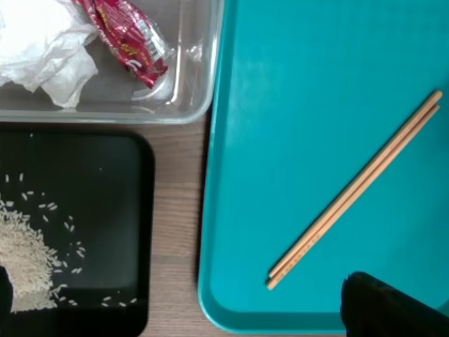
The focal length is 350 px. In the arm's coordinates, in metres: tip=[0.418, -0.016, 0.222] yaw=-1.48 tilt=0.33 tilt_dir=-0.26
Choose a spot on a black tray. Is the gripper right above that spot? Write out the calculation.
Black tray: pixel (99, 187)
Spot straight below the gripper: (148, 164)
Offset right in the picture ≈ -0.044 m
Offset up in the picture ≈ -0.022 m
Picture right, in the arm's axes = (cos(yaw), sin(yaw)) = (cos(-1.48), sin(-1.48)) = (0.091, -0.996)
Picture up, in the arm's axes = (-sin(yaw), cos(yaw)) = (0.996, 0.091)
Move = offset right × picture right + offset up × picture up = -0.044 × (0.091, -0.996) + (-0.022) × (0.996, 0.091) = (-0.026, 0.042) m
New position = tip + move = (0.418, -0.016) + (-0.026, 0.042) = (0.392, 0.026) m
Distance to move = √((-0.026)² + 0.042²) = 0.049 m
Lined up (within 0.02 m)? 0.049 ≥ 0.02, so no
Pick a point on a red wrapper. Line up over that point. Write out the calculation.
Red wrapper: pixel (130, 36)
Spot straight below the gripper: (148, 164)
Offset right in the picture ≈ -0.015 m
Offset up in the picture ≈ 0.104 m
Picture right, in the arm's axes = (cos(yaw), sin(yaw)) = (cos(-1.48), sin(-1.48)) = (0.091, -0.996)
Picture up, in the arm's axes = (-sin(yaw), cos(yaw)) = (0.996, 0.091)
Move = offset right × picture right + offset up × picture up = -0.015 × (0.091, -0.996) + 0.104 × (0.996, 0.091) = (0.102, 0.024) m
New position = tip + move = (0.418, -0.016) + (0.102, 0.024) = (0.520, 0.008) m
Distance to move = √(0.102² + 0.024²) = 0.105 m
Lined up before the move (within 0.02 m)? 0.105 ≥ 0.02, so no
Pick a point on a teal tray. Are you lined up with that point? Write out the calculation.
Teal tray: pixel (350, 39)
Spot straight below the gripper: (148, 164)
Offset right in the picture ≈ 0.184 m
Offset up in the picture ≈ 0.116 m
Picture right, in the arm's axes = (cos(yaw), sin(yaw)) = (cos(-1.48), sin(-1.48)) = (0.091, -0.996)
Picture up, in the arm's axes = (-sin(yaw), cos(yaw)) = (0.996, 0.091)
Move = offset right × picture right + offset up × picture up = 0.184 × (0.091, -0.996) + 0.116 × (0.996, 0.091) = (0.132, -0.173) m
New position = tip + move = (0.418, -0.016) + (0.132, -0.173) = (0.550, -0.189) m
Distance to move = √(0.132² + (-0.173)²) = 0.218 m
Lined up (within 0.02 m)? 0.218 ≥ 0.02, so no
